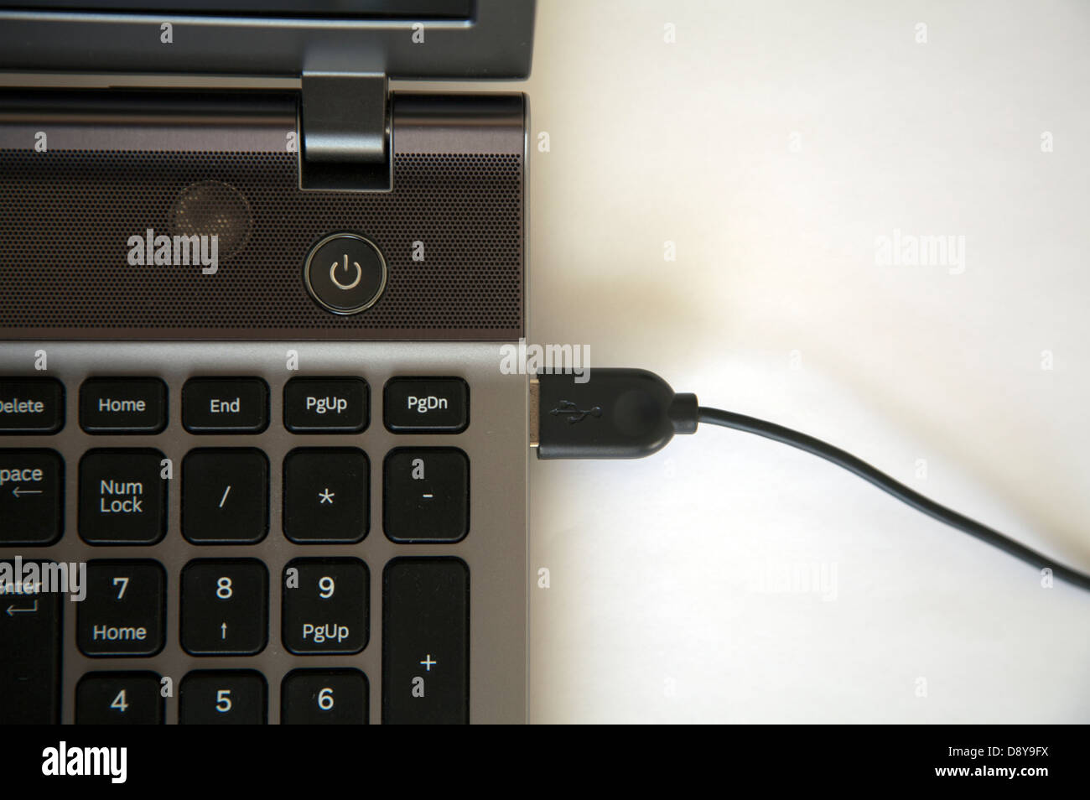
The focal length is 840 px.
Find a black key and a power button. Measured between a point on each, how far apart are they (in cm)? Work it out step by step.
Black key: pixel (426, 641), depth ≈ 13.7 cm
Power button: pixel (345, 272), depth ≈ 14.3 cm
Gap across the image ≈ 6.3 cm
Depth gap = 14.3 - 13.7 = 0.6 cm
Distance = sqrt(gap across the image^2 + depth gap^2) = sqrt(6.3^2 + 0.6^2) = 6.3 cm
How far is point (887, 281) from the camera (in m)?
0.180
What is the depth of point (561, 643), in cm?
17.0
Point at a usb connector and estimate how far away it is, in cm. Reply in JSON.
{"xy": [606, 413], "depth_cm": 16.2}
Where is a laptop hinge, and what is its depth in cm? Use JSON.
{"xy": [345, 132], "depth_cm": 14.5}
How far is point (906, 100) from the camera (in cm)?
18.1
